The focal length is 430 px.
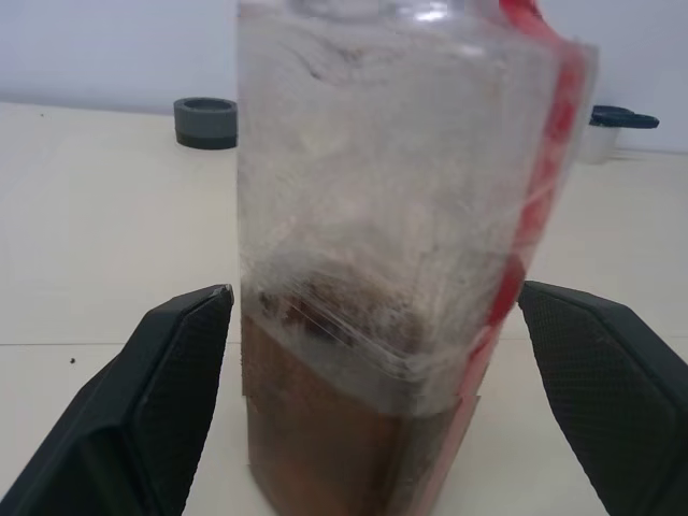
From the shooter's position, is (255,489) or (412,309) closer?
(412,309)

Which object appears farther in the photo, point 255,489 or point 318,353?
point 255,489

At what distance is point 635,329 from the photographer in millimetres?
71

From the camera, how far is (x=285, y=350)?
0.098 metres

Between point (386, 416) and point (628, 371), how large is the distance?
42mm

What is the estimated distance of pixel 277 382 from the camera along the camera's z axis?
0.339 feet

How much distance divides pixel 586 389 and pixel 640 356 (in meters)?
0.013

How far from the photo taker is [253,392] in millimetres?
118

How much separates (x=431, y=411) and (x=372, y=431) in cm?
1.3

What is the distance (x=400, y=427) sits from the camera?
8.4cm

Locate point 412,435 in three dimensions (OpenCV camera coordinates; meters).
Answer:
(0.013, 0.036, 0.086)

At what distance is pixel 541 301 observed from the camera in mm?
91

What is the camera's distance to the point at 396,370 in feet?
0.258

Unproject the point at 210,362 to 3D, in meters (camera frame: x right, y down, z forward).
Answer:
(-0.027, 0.020, 0.083)

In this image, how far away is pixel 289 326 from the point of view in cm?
9.5

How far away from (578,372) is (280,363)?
6.3 cm

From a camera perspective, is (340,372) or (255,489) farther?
(255,489)

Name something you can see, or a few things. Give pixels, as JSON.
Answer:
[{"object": "bottle", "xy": [398, 269]}]
